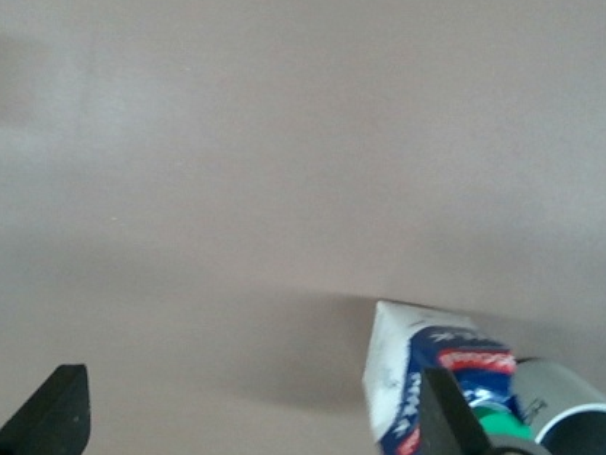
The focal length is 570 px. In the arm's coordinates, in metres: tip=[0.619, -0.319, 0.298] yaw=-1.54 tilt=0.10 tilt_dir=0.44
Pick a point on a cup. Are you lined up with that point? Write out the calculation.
Cup: at (593, 436)
Spot straight below the gripper: (293, 265)
Offset right in the image ≈ 0.228 m
Offset up in the image ≈ -0.131 m
Image right, in the arm's axes = (cos(yaw), sin(yaw)) = (cos(-1.54), sin(-1.54)) = (0.031, -1.000)
Image up, in the arm's axes = (-sin(yaw), cos(yaw)) = (1.000, 0.031)
Move = offset right × image right + offset up × image up = 0.228 × (0.031, -1.000) + (-0.131) × (1.000, 0.031) = (-0.124, -0.232) m
New position = tip + move = (0.619, -0.319) + (-0.124, -0.232) = (0.495, -0.551) m
Distance to move = √((-0.124)² + (-0.232)²) = 0.263 m
Lined up (within 0.02 m)? 0.263 ≥ 0.02, so no
